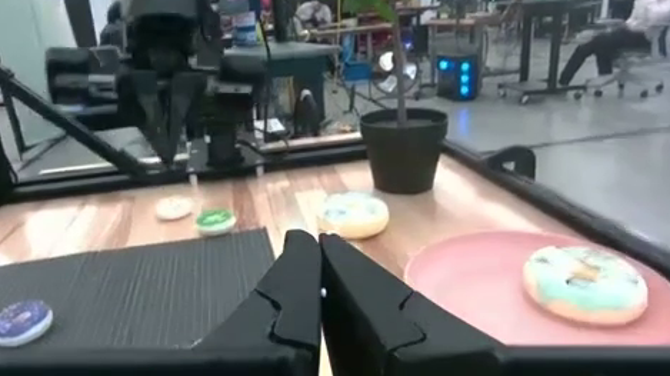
Is the donut near x=583, y=283 less than 7 inches from the gripper's fingertips? Answer in JSON. -> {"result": false}
